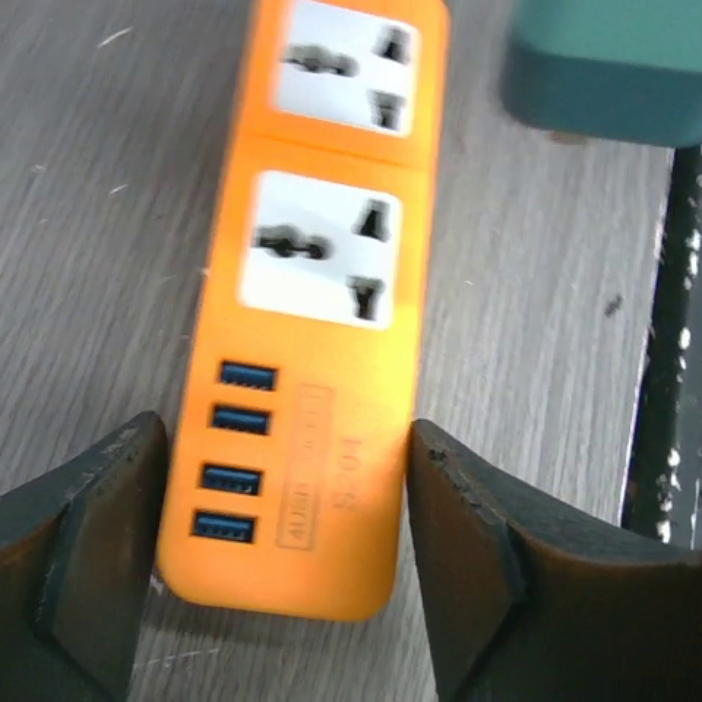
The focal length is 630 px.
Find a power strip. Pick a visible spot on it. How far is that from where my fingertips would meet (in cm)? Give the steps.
Where the fingertips would meet: at (282, 431), depth: about 14.9 cm
Power strip: at (282, 496), depth: about 12.8 cm
Forward = object depth - fingertip depth = 12.8 - 14.9 = -2.1 cm
Right of the fingertips: about 0.0 cm
Down from the fingertips: about 1.1 cm
Straight-line distance = sqrt(forward^2 + right^2 + down^2) = sqrt((-2.1)^2 + 0.0^2 + 1.1^2) = 2.4 cm
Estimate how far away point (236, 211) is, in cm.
14.1
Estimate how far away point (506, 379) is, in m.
0.175
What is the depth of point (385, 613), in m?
0.155
